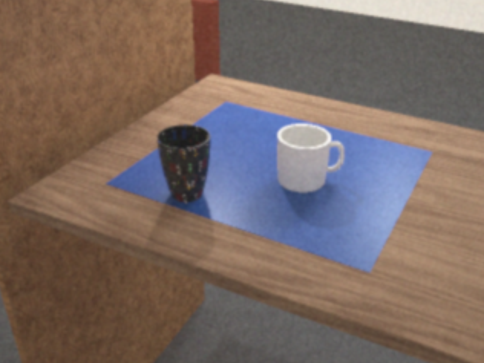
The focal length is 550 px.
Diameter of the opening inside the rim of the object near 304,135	9cm
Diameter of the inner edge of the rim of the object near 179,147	9cm
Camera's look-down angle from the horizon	32 deg
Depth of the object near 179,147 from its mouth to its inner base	11cm
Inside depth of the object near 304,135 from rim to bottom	9cm
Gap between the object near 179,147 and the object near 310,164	13cm
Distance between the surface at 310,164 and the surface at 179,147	24cm
